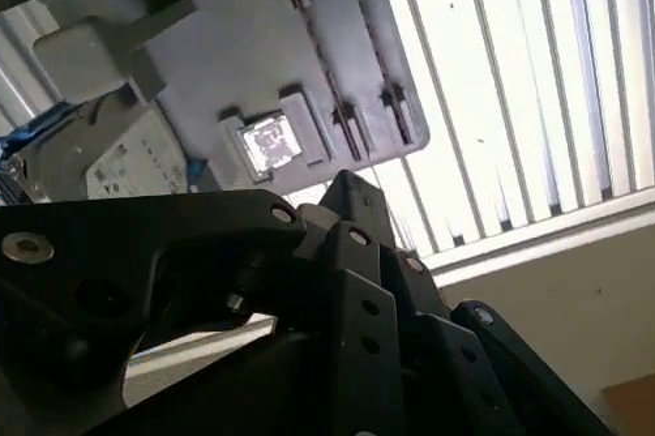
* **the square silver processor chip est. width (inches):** 1.4
